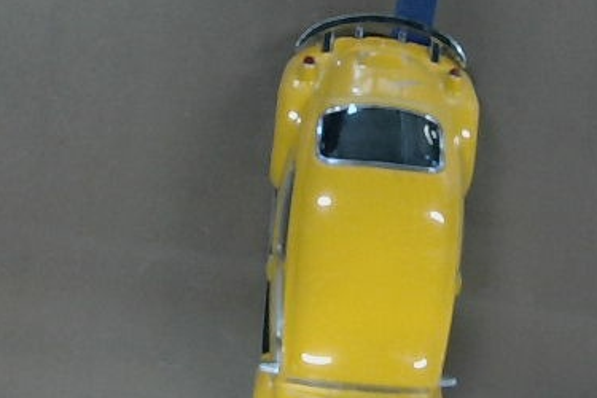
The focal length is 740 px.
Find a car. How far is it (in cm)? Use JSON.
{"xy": [376, 112], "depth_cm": 16.1}
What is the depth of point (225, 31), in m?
0.188
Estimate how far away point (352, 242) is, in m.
0.158
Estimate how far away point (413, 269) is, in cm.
15.9
